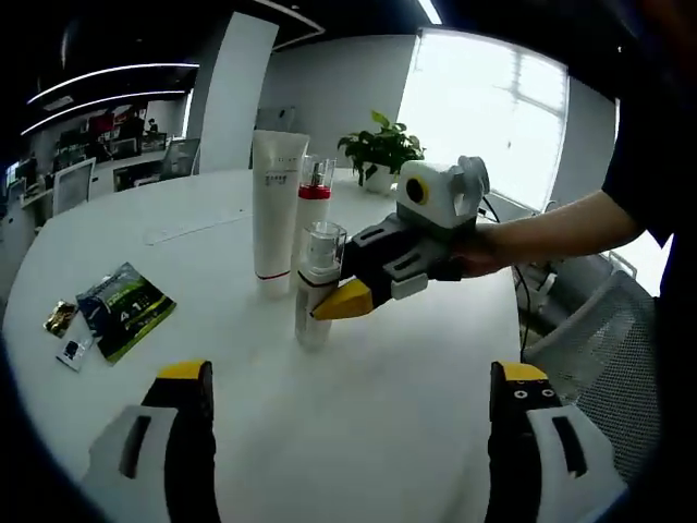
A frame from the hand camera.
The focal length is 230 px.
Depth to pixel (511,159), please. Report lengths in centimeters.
169 centimeters
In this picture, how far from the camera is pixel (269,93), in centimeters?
282 centimeters
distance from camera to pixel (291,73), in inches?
100 inches
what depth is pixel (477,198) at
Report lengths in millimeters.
177 millimeters
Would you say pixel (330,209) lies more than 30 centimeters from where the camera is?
yes
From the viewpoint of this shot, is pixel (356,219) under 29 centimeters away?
no
